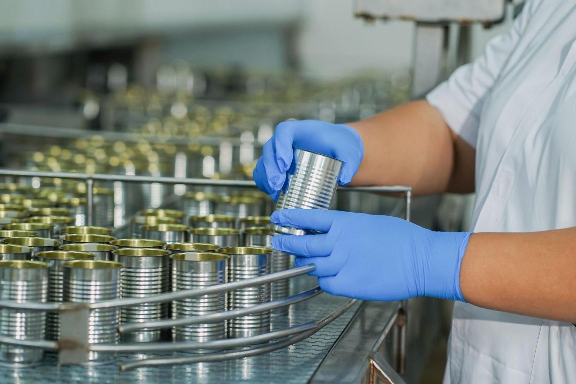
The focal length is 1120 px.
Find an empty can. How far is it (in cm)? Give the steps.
Location: (16, 320)
Opposite edges: (13, 245), (15, 367)
Span in the image = √((15 − 13)² + (367 − 245)²) = 122 px
Actual span ≈ 11.3 cm
Distance = focal length × actual span ÷ span in the image = 1120 × 11.3 ÷ 122 = 103.7 cm
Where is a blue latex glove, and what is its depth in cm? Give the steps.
Location: (374, 254)
Opposite edges: (273, 238), (458, 272)
Span in the image = √((458 − 273)² + (272 − 238)²) = 188 px
Actual span ≈ 19.0 cm
Distance = focal length × actual span ÷ span in the image = 1120 × 19.0 ÷ 188 = 113.2 cm
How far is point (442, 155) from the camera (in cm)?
150.8
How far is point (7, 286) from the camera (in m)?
1.032
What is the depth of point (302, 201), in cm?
114.9
